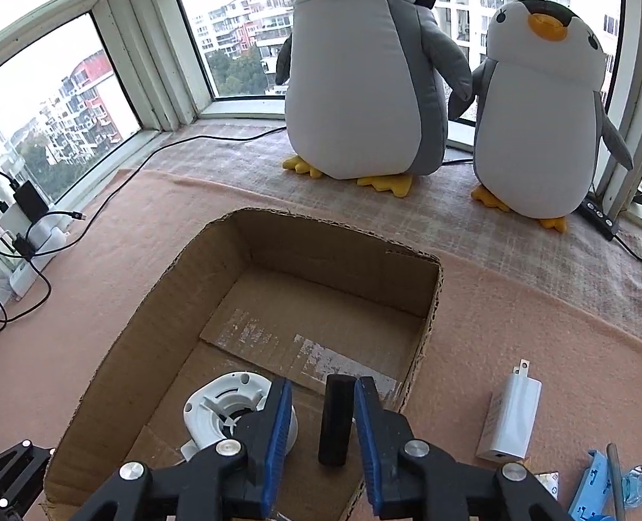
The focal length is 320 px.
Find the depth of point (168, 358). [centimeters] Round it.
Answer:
About 21 centimeters.
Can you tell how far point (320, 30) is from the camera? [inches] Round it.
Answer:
About 9 inches.
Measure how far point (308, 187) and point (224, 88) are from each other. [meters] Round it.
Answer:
About 0.37 meters.
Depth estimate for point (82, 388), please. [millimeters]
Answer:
About 225 millimeters.
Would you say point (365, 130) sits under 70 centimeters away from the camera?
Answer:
Yep.
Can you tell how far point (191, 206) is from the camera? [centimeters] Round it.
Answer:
About 36 centimeters.
